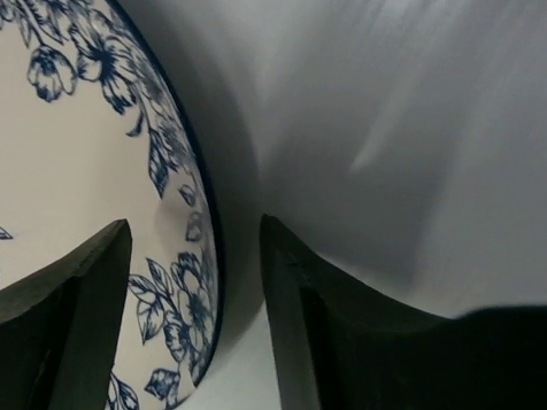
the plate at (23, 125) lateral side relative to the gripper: Left
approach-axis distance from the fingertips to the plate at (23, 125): 5.7 centimetres
